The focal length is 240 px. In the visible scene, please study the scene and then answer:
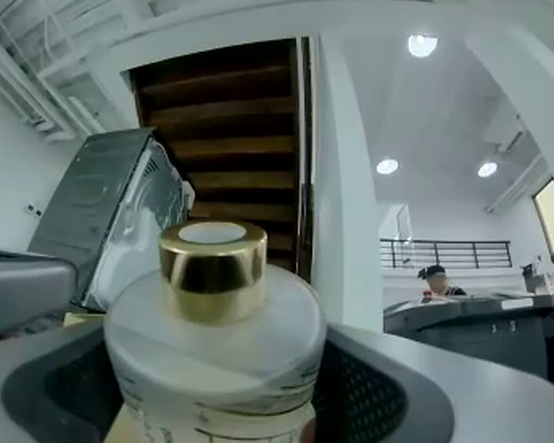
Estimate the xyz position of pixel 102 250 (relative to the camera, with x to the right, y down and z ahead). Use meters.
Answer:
(-0.618, 0.115, 0.731)

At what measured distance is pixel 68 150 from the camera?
2061 mm

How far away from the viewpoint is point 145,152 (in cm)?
94.7

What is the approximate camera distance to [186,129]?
1685 millimetres

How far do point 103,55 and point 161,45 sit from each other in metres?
0.456

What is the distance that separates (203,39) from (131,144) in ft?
2.555

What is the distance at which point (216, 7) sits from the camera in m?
0.989

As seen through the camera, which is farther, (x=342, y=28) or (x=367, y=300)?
(x=342, y=28)

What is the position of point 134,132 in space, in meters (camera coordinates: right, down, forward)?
(-0.667, -0.424, 0.983)

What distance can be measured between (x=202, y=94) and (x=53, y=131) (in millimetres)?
1661

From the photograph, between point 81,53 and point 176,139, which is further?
point 176,139

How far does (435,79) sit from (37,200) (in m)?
5.873

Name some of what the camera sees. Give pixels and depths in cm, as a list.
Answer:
- frosted bottle [210, 421]: 5.1 cm

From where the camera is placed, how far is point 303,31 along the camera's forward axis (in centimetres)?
112.4

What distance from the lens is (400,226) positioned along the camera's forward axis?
6159mm

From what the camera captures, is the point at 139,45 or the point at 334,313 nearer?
the point at 334,313

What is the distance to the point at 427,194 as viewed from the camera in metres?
5.891

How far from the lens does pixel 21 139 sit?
4.864 ft
